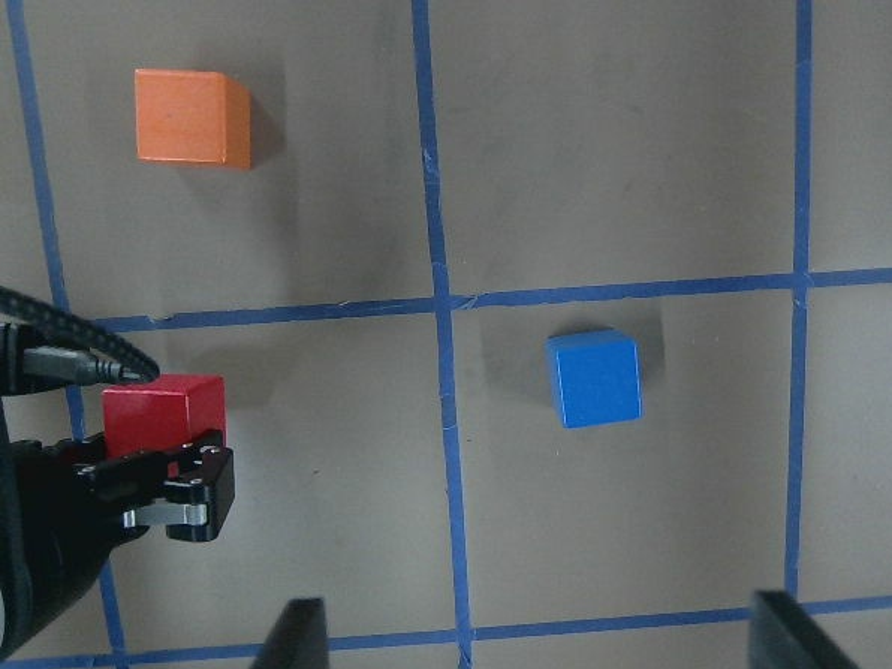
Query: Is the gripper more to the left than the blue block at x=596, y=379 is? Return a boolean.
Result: true
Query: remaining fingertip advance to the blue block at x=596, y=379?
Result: 258 millimetres
